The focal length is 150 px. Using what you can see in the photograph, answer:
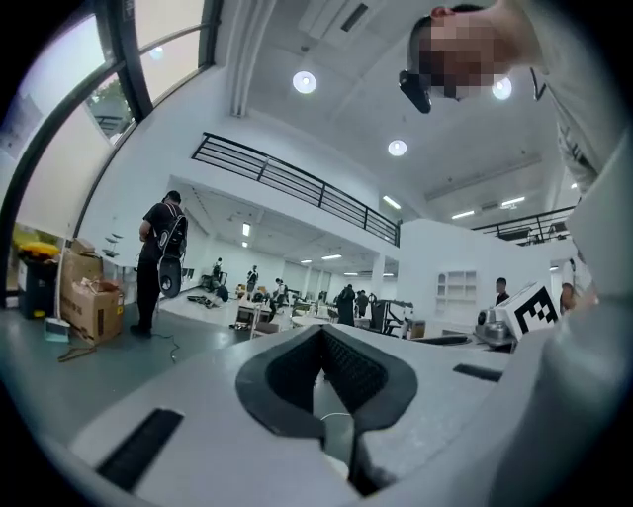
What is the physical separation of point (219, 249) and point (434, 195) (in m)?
10.833

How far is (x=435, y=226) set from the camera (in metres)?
3.723

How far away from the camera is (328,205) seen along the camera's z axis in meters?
3.786

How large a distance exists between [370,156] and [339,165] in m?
1.485

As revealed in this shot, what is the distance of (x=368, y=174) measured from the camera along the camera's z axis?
4.688 m

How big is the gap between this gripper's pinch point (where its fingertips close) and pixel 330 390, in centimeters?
186.6

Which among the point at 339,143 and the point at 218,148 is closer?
the point at 218,148

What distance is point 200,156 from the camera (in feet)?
7.937

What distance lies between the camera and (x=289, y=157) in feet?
11.342

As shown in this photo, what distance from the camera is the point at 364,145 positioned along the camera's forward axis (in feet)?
14.889

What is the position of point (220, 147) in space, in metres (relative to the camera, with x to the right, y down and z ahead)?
(-2.237, -2.426, 2.628)

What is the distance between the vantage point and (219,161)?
263.1 centimetres

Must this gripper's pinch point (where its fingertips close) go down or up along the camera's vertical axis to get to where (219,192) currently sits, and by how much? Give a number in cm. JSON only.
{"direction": "up", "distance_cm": 125.0}

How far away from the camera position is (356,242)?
3868mm

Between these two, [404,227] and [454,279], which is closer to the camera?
[454,279]

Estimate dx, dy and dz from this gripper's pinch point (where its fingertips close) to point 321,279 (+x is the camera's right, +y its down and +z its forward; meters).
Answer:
(0.202, 1.328, 7.451)

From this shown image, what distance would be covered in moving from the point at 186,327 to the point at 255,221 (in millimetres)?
3134

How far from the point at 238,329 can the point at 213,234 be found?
19.654 feet

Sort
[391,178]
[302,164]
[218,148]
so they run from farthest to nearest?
[391,178], [302,164], [218,148]

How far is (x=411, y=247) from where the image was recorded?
4.309 meters

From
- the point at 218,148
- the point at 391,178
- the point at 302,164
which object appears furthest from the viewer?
the point at 391,178

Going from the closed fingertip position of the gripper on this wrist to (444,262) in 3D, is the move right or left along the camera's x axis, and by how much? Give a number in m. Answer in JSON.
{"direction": "right", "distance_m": 3.278}

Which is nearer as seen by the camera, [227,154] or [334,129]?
[227,154]

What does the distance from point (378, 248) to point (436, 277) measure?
1.812 m

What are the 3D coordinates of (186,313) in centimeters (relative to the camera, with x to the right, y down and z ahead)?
(-319.7, 147.6, 278.9)

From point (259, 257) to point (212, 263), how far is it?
96.58 inches

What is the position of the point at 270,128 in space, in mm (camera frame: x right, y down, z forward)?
(-1313, -3463, 3329)
